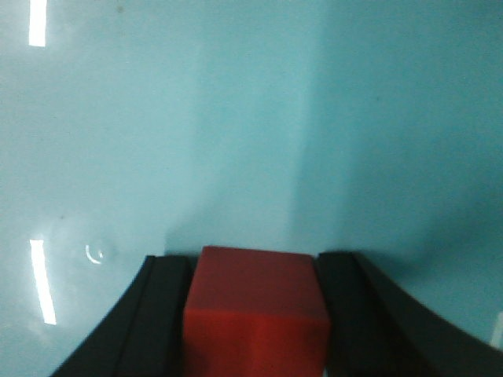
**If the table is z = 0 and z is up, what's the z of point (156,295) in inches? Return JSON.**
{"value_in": 1.1}

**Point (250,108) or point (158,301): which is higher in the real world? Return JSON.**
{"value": "point (158,301)"}

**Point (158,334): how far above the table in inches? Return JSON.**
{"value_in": 1.6}

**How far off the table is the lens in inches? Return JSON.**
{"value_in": 4.5}

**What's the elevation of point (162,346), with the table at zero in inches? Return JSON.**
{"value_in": 1.8}

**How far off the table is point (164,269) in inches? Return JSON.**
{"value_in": 0.6}

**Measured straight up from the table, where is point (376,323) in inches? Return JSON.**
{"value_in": 1.3}

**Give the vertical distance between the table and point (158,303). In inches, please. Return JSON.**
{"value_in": 1.2}

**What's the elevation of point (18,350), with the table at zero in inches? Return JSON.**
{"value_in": 0.0}

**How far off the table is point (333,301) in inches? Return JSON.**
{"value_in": 1.0}

